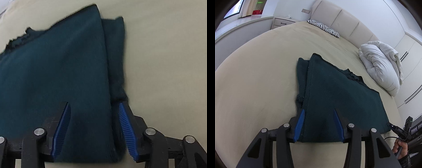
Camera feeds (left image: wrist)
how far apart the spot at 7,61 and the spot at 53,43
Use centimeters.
16.1 cm
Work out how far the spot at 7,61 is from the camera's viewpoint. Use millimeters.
298 mm
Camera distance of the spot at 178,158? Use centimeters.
7.1 cm
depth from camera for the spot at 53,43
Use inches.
10.1 in
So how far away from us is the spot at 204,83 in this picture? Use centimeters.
13.9 cm
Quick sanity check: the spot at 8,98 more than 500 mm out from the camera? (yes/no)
no
